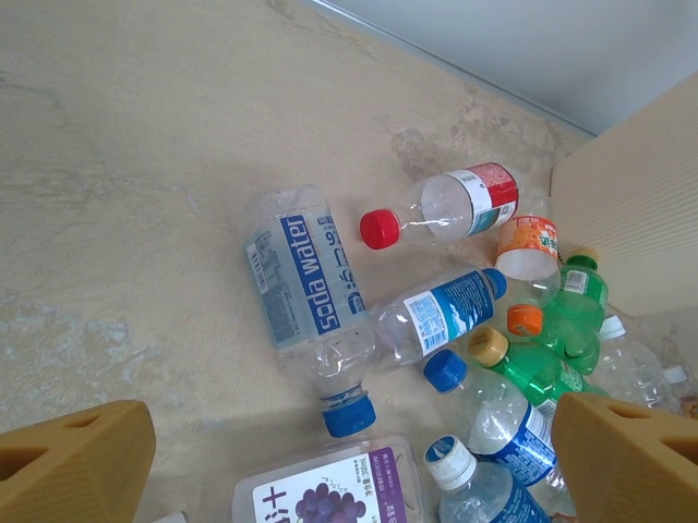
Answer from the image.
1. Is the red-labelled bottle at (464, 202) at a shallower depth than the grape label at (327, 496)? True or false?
false
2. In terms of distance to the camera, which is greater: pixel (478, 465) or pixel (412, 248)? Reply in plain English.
That's pixel (412, 248).
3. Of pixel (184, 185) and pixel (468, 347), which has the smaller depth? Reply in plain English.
Should be pixel (184, 185).
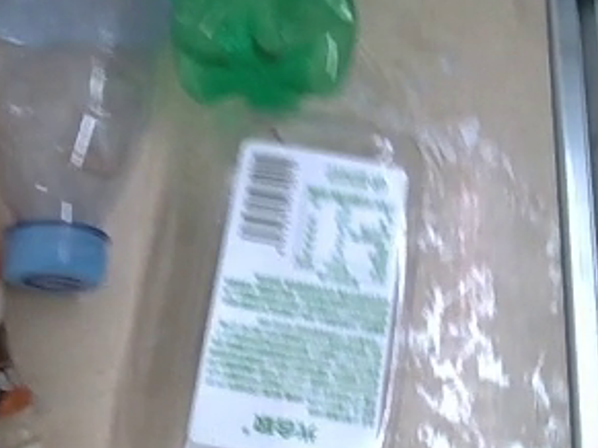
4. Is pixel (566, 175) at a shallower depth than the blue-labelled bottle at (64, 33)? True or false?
false
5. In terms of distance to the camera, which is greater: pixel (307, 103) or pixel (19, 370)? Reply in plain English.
That's pixel (307, 103).
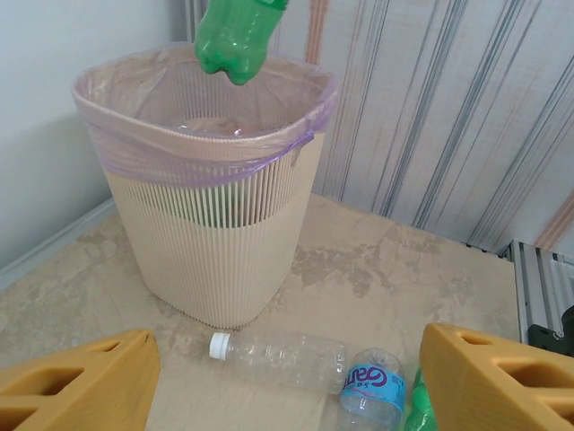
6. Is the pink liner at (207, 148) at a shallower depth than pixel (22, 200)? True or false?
true
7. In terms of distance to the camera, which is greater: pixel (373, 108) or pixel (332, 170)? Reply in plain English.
That's pixel (332, 170).
